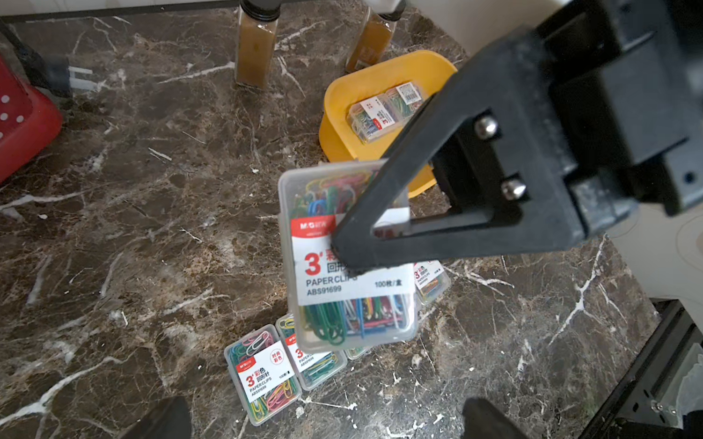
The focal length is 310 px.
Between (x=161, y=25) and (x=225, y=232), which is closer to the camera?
(x=225, y=232)

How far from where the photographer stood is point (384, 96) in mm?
469

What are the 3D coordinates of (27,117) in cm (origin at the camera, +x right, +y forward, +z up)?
(-28.9, 25.8, 8.5)

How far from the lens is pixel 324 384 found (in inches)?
12.42

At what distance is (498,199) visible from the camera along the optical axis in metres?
0.12

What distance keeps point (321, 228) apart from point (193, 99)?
0.34 m

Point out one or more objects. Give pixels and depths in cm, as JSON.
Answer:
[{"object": "plug", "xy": [55, 76], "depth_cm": 28.1}]

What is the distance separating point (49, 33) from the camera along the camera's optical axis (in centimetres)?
33.3

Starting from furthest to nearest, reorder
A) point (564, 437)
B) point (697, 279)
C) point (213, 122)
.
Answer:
point (697, 279) → point (564, 437) → point (213, 122)

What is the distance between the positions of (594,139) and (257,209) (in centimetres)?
31.4

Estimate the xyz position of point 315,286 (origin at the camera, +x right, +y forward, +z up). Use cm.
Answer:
(-1.5, 12.2, -2.5)

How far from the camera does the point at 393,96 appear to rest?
47.6 cm

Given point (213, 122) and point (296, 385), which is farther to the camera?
point (213, 122)

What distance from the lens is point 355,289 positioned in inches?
4.90

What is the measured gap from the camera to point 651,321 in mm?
564

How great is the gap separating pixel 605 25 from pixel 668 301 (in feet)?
2.47

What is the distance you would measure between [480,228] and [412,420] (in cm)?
30.5

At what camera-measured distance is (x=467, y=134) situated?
0.12 metres
